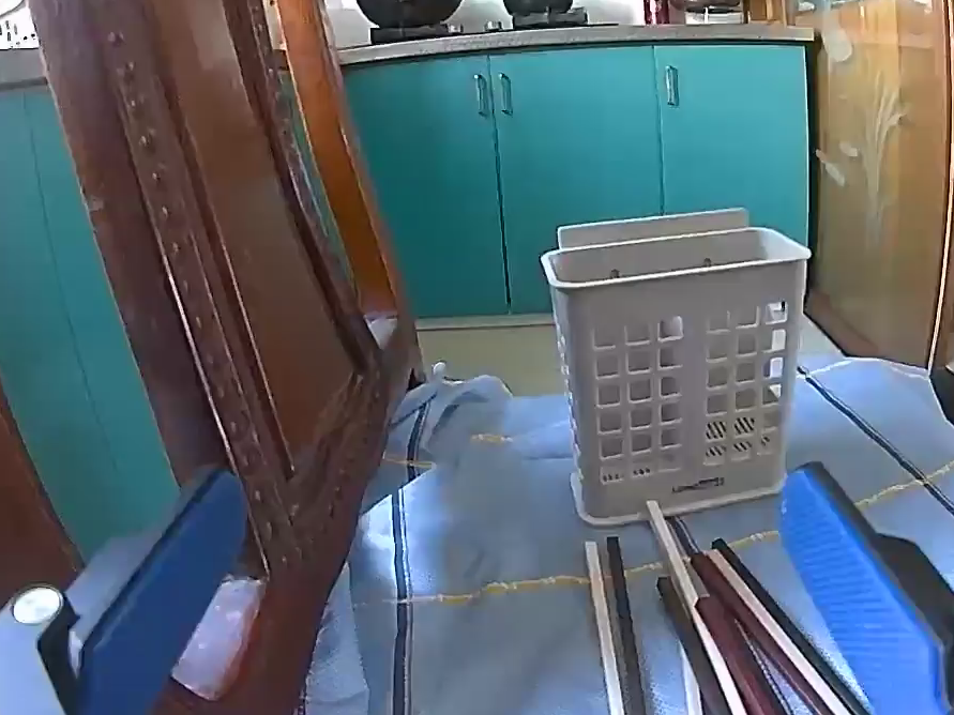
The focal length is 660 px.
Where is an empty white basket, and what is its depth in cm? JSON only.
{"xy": [678, 386], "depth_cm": 36.1}
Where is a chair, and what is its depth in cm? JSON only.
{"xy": [131, 152], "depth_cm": 19.8}
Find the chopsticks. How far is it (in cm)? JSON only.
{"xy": [710, 687], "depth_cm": 25.2}
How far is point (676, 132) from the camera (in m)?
1.636
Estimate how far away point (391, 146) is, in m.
1.660
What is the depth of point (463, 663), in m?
0.282
